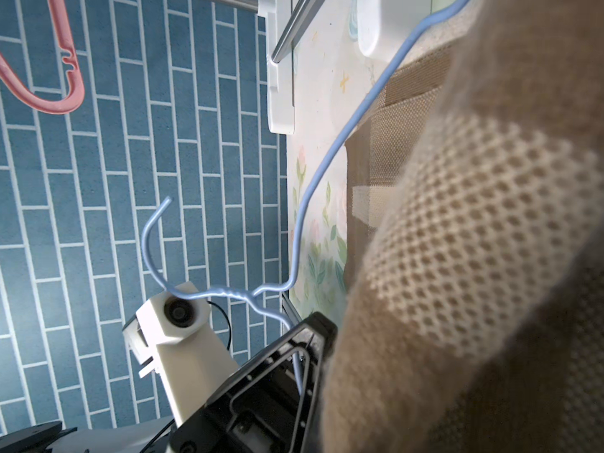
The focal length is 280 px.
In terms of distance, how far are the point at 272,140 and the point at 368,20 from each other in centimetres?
48.1

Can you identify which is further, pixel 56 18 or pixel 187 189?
pixel 187 189

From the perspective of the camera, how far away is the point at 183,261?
65.5 centimetres

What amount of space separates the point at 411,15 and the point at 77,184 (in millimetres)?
623

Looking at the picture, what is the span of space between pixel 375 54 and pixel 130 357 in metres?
0.728

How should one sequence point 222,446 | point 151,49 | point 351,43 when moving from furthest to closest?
point 151,49 > point 351,43 > point 222,446

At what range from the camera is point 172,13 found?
0.576m

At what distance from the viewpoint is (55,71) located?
54.4cm

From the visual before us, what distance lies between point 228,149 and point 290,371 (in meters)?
0.563

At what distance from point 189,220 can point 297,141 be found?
0.293 metres

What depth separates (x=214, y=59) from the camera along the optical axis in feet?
1.989

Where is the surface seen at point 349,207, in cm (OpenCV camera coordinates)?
(5.8, -2.0, 32.5)

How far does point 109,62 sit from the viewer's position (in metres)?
0.564

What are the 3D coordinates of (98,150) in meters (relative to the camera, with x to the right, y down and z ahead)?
(-0.367, -0.130, 0.580)

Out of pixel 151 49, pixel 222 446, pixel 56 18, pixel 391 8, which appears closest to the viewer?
pixel 222 446

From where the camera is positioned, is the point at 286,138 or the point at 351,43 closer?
the point at 351,43

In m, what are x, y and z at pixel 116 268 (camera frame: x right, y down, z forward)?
(-0.366, 0.081, 0.623)

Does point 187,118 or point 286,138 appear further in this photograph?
point 286,138

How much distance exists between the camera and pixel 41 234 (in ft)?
1.889

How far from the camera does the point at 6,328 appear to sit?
585mm

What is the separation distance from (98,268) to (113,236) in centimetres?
6.7

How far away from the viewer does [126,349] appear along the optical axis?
25.78 inches

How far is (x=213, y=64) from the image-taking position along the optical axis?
1.993 ft
